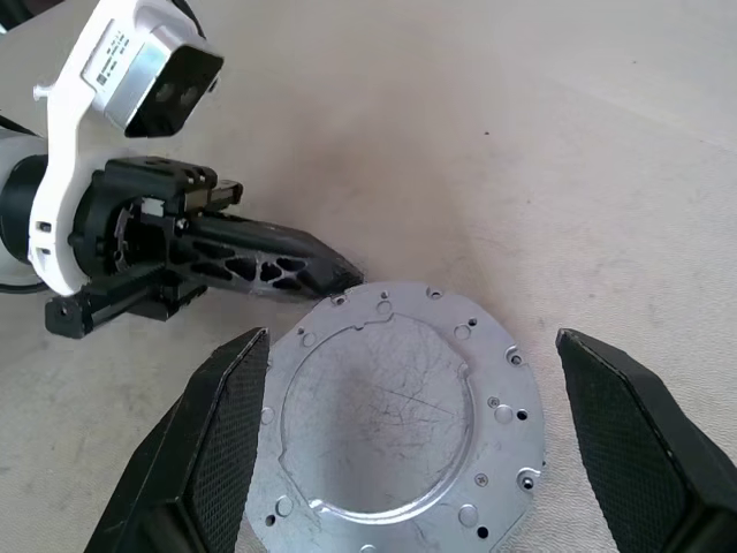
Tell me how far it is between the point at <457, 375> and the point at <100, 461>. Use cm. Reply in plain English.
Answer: It comes to 15.5 cm.
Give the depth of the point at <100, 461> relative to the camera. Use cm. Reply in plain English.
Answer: Maybe 18.8 cm.
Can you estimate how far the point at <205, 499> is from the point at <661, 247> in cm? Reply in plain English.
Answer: About 19.3 cm.
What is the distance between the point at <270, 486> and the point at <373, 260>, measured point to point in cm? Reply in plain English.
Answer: The distance is about 11.2 cm.
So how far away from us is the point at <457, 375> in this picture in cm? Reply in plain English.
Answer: Estimated at 14.0 cm.
